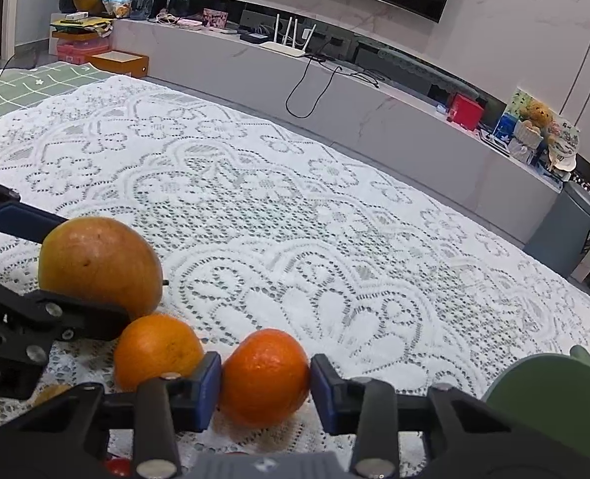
Which has the larger depth value, point (541, 321) or point (183, 130)? Point (183, 130) is the farther one.
For this image, determine the depth of point (502, 123). (in m) 1.505 m, roughly.
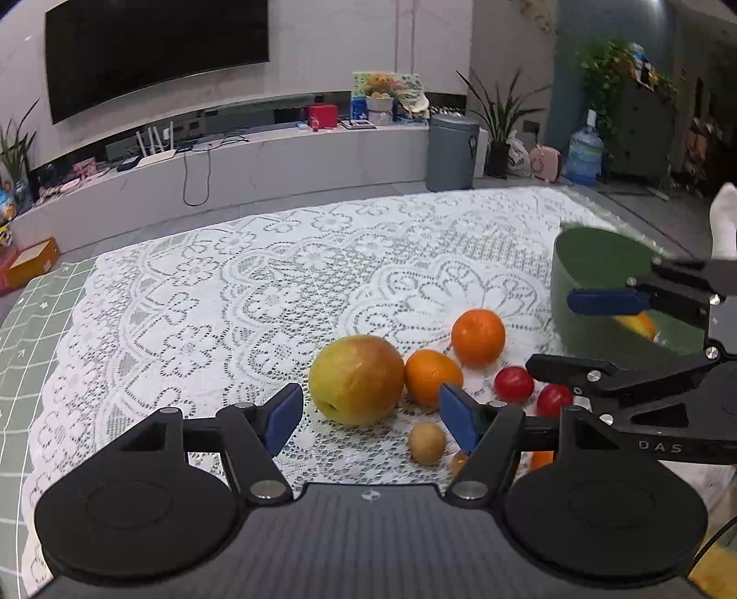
Which has the larger depth value, point (641, 472) or point (201, 348)? Point (201, 348) is the farther one.
For this image, determine the depth of point (640, 290). (in m) 0.157 m, roughly.
